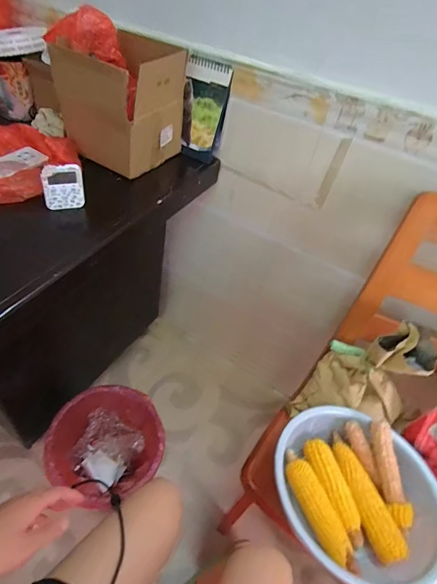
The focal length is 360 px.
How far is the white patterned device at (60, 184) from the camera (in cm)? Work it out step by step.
Edge pixels: (63, 164), (63, 210)
True span ≈ 8.8 cm
Apparent span = 210 - 164 = 46 px
Distance from the camera = focal length · true span / apparent span = 360 · 8.8 / 46 = 68.9 cm
